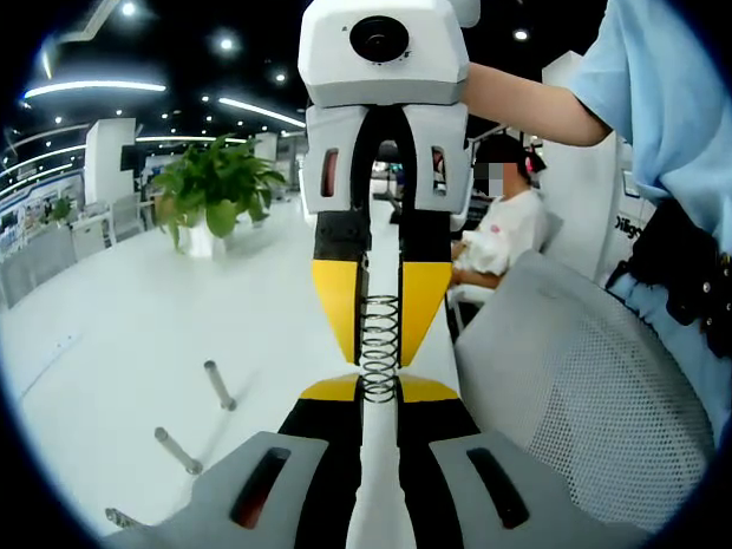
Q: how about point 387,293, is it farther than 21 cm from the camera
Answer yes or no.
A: Yes
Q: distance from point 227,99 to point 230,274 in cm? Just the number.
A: 516.1
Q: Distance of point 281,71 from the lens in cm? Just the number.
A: 307.2
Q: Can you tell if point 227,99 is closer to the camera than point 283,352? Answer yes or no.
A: No
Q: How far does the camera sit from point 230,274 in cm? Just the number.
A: 47.4
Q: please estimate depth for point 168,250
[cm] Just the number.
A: 58.5
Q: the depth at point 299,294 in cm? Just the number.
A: 42.1
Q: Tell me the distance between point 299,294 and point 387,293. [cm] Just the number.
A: 15.5
